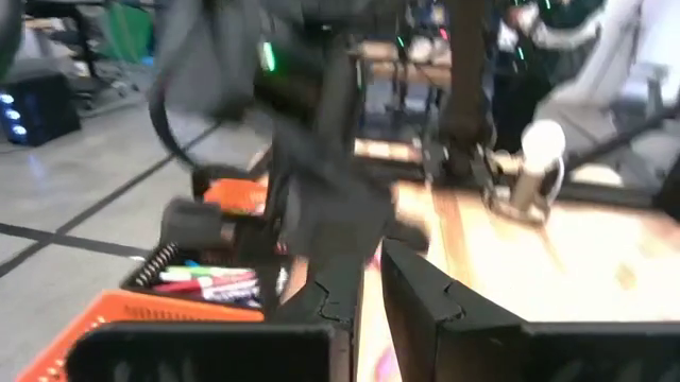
**Please report the distance between the lens and the spot at <226, 176>.
A: 14.0 cm
B: 56.6 cm
C: 28.1 cm**
B

**How much distance separates the camera from the spot at <591, 172>?
A: 71.0 cm
B: 133.3 cm**
A

**What is the Euclidean distance between the spot at <78, 133> and the spot at <226, 176>?
A: 322.8 cm
B: 685.3 cm**
A

**distance from the spot at <591, 172> to the spot at <250, 304>?
A: 127.4 cm
B: 72.7 cm**
B

**Estimate how far from the lens the spot at <250, 304> is.
A: 19.8 cm
B: 118.5 cm
C: 65.2 cm
D: 35.9 cm**
D

